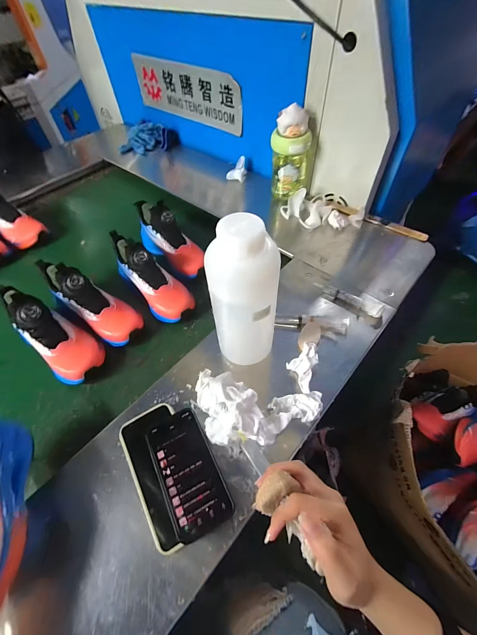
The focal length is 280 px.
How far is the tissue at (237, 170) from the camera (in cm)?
82.2
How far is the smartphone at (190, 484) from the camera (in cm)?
37.1
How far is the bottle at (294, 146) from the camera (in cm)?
68.0
